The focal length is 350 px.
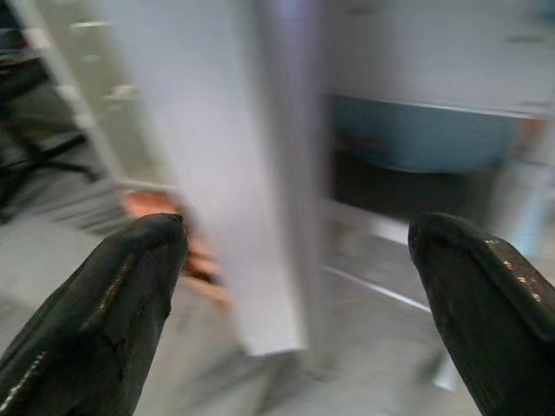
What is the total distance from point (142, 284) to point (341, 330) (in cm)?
86.7

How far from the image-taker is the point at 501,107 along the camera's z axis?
383 millimetres

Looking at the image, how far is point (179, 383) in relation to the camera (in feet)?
2.729

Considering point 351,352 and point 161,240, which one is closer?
point 161,240

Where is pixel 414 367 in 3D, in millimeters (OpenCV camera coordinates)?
(309, 372, 792)

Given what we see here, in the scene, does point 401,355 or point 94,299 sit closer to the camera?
point 94,299

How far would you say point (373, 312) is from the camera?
88.2 centimetres

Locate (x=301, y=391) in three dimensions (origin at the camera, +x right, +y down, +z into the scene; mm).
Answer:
(55, 426, 796)

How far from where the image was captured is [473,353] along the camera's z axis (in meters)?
0.072

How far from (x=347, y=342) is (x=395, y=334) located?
118mm

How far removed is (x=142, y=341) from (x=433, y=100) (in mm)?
442

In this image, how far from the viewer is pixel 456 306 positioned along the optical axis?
0.078 m

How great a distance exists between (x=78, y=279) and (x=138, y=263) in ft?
0.035

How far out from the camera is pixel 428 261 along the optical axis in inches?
3.59

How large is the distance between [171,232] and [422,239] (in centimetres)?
6.6

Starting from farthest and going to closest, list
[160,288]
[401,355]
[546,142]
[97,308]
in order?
[401,355] > [546,142] > [160,288] > [97,308]

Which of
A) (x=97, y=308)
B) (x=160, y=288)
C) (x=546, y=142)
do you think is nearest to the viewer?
(x=97, y=308)

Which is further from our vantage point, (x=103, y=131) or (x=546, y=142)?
(x=103, y=131)

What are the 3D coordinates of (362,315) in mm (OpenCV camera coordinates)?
(212, 279, 881)

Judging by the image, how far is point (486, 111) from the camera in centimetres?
40.1

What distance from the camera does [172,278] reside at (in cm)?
9.0

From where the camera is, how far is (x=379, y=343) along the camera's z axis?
0.833 meters
